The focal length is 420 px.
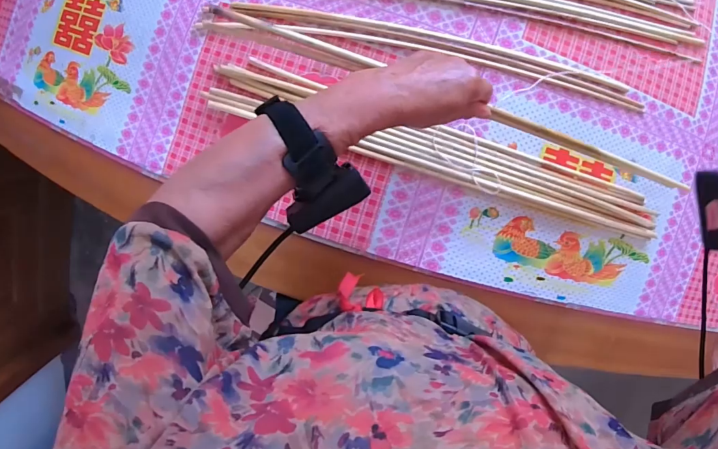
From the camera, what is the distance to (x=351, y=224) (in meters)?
0.511

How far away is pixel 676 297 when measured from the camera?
491 mm

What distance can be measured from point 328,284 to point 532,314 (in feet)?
0.893

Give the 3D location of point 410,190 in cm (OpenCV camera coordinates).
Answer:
(6.1, -4.0, 50.0)

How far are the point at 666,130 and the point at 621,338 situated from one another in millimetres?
313

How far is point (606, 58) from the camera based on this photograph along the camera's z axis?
0.440 metres

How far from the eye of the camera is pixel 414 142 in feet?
1.554

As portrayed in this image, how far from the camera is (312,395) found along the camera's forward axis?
210mm

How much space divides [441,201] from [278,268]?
230mm

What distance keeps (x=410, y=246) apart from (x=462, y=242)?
2.57 inches

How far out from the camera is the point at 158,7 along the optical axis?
48.5 centimetres

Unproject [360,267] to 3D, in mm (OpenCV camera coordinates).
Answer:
(1, 54, 523)

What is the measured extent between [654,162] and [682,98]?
0.353ft

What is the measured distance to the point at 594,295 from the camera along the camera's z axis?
503mm

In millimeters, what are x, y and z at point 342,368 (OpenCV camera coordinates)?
(-13, 81, 229)

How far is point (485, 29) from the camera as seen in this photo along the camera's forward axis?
44.9cm

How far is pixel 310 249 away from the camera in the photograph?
52.8cm
